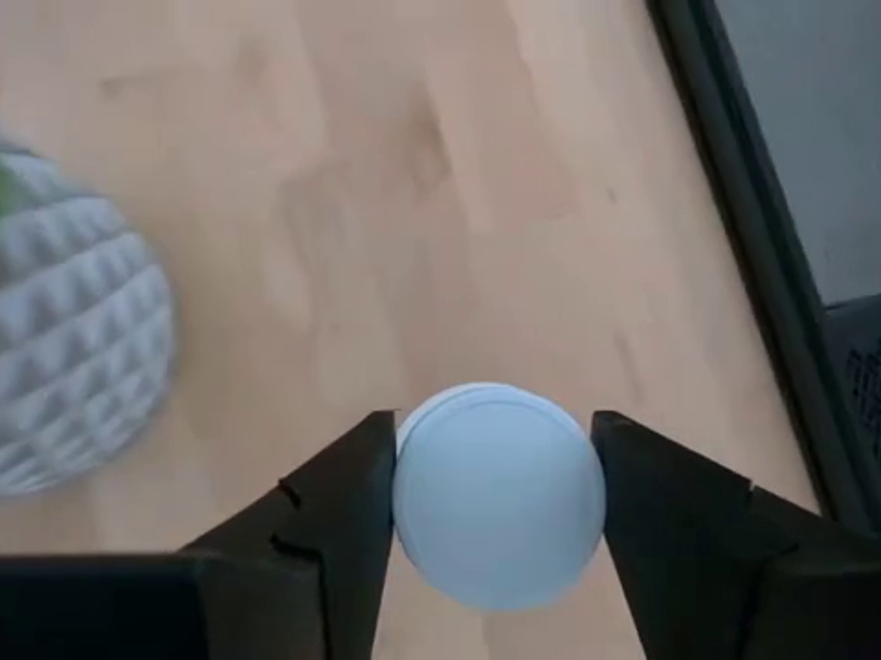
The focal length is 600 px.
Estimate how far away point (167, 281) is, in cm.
24.8
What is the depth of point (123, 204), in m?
0.259
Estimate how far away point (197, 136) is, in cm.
26.3
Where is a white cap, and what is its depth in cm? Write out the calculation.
Pixel: (498, 473)
Endpoints: (499, 385), (499, 609)
Span in the image = 609 - 385 = 224 px
Real span ≈ 3.5 cm
Depth = focal length × real span / span in the image = 600 × 3.5 / 224 = 9.4 cm
